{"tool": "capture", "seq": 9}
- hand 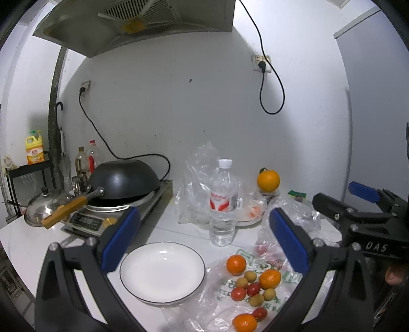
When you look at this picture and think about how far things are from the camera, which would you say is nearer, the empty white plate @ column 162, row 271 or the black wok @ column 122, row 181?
empty white plate
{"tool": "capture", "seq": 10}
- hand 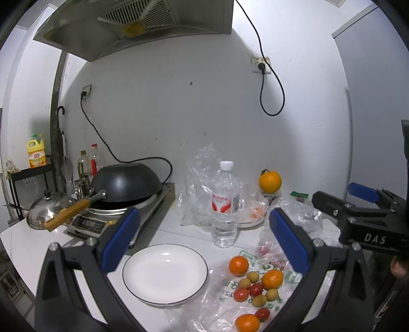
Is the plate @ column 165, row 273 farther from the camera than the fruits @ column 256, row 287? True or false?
true
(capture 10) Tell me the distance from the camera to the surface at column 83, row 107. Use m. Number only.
0.711
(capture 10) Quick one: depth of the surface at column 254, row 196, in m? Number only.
0.464
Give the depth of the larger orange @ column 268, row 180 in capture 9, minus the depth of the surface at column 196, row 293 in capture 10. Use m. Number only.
0.363
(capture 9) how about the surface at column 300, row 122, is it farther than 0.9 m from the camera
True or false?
false
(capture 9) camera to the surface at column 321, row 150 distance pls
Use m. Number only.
0.628
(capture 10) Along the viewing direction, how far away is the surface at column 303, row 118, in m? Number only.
0.613
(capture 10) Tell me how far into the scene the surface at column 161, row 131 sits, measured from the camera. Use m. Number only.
0.693
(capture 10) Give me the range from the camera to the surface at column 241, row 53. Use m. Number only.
0.593
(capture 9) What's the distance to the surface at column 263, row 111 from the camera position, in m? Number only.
0.630
